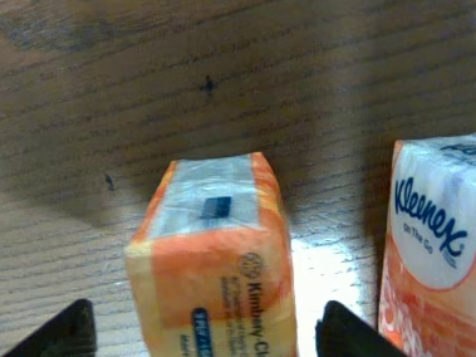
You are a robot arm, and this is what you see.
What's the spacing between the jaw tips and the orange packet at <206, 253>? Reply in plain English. Distance from the fingertips to the orange packet at <206, 253>: 0.042 metres.
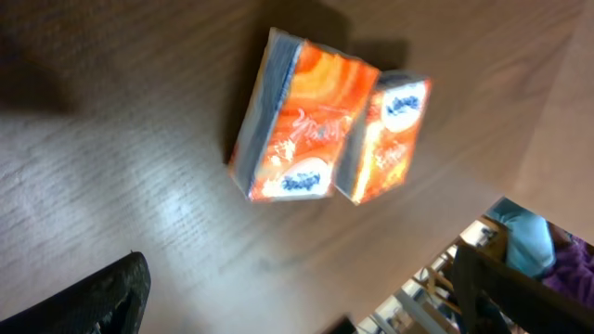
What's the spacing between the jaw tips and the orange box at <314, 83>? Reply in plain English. Distance from the fingertips to the orange box at <314, 83>: 0.077 metres.
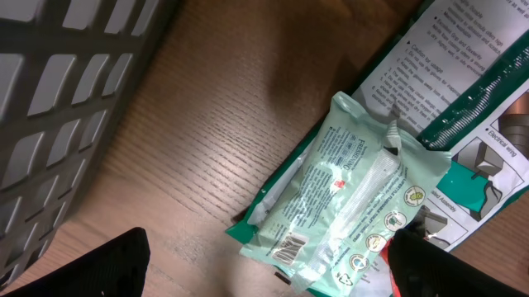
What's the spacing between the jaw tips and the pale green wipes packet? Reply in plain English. Distance from the fingertips to the pale green wipes packet: 0.089 metres.
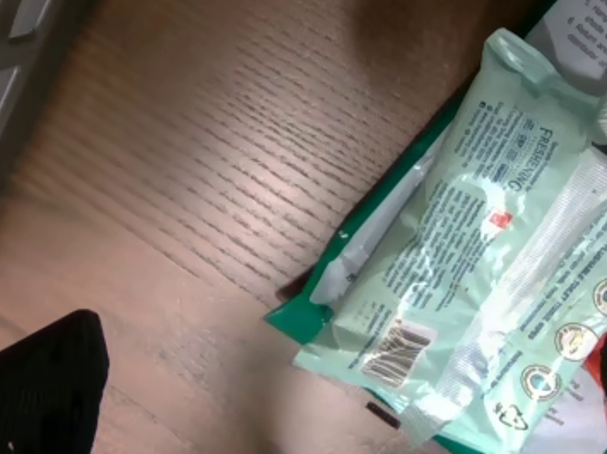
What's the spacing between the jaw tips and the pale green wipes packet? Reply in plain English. Distance from the fingertips to the pale green wipes packet: 0.089 metres.
